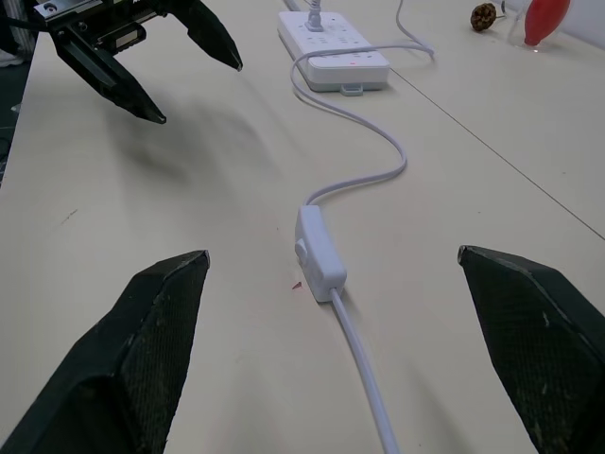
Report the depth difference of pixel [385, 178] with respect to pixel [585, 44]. about -279 millimeters
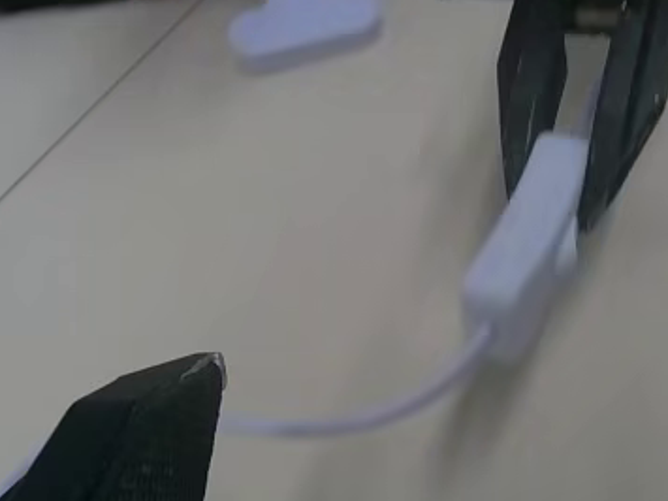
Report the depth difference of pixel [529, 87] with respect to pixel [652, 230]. about -39 millimeters
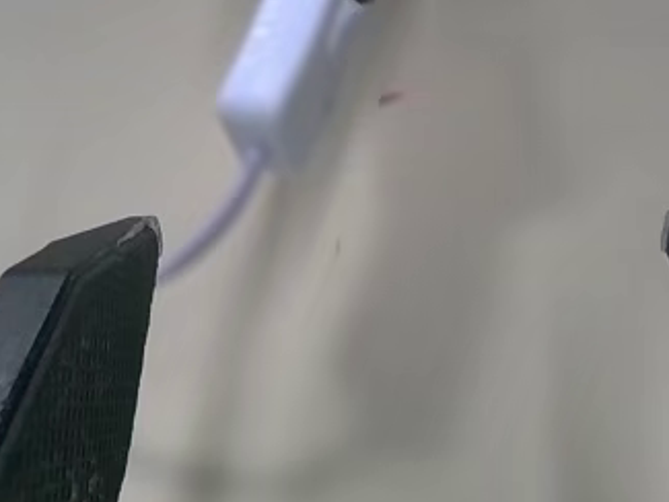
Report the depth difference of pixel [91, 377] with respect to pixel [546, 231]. about -108 millimeters
